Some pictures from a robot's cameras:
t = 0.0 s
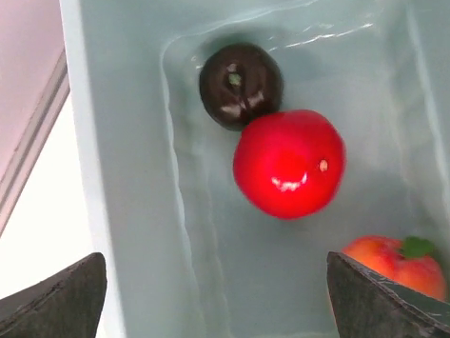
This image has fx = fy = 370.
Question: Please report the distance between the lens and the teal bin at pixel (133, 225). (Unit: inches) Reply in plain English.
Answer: Somewhere near 8.1 in.

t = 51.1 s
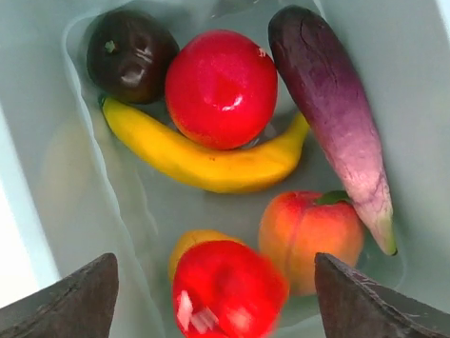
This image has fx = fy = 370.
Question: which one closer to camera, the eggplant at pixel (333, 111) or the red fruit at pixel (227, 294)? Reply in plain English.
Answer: The red fruit, I think.

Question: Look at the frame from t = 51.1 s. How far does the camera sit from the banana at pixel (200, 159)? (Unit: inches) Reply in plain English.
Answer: The banana at pixel (200, 159) sits about 10.6 in away.

